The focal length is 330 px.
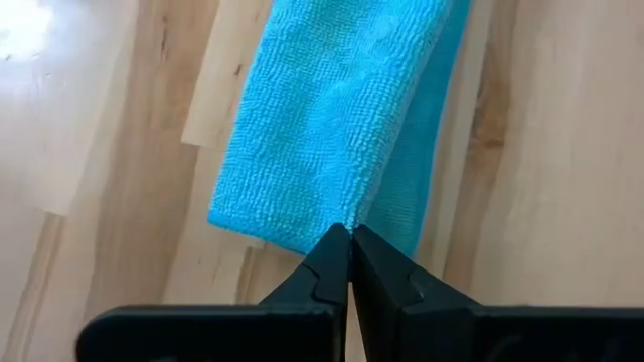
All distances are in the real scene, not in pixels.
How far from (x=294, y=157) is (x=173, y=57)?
0.08 meters

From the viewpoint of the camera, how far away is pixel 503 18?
0.488 ft

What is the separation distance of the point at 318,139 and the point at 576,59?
0.404ft

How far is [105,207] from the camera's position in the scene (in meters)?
0.15

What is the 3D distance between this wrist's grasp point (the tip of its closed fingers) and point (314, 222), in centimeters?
1.9

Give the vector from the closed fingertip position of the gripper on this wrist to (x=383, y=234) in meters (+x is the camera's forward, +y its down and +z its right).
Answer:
(0.018, 0.001, 0.013)

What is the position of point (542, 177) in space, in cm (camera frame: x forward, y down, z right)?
(14.0, -0.3, 9.5)

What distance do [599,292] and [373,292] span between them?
0.12 meters

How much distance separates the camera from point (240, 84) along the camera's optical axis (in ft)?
0.50

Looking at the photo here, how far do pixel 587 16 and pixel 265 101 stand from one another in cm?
15.1

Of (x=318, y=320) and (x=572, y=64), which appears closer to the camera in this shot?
(x=318, y=320)

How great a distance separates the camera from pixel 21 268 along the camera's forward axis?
0.15 metres

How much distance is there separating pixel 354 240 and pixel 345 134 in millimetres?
45

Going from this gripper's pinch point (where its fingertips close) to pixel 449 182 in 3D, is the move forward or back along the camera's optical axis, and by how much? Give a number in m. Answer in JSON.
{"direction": "forward", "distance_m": 0.032}

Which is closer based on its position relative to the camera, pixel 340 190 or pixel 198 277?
pixel 340 190

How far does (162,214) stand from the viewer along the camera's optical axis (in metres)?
0.15

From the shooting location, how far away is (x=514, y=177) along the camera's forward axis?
14.1cm

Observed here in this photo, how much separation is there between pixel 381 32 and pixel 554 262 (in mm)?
120

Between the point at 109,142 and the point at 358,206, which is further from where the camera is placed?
the point at 109,142

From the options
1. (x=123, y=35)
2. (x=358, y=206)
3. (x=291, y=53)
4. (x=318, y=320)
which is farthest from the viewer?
(x=123, y=35)

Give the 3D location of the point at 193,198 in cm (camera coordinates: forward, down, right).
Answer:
(14.7, 0.7, -5.9)

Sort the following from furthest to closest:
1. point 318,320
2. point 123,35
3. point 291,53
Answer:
1. point 123,35
2. point 291,53
3. point 318,320

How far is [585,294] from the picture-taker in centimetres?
13.4

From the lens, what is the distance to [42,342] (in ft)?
0.47

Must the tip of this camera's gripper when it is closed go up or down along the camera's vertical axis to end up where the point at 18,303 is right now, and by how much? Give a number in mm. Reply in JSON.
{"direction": "down", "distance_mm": 35}

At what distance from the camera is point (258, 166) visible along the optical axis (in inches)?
5.05

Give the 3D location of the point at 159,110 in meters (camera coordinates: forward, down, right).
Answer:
(0.152, -0.035, -0.077)
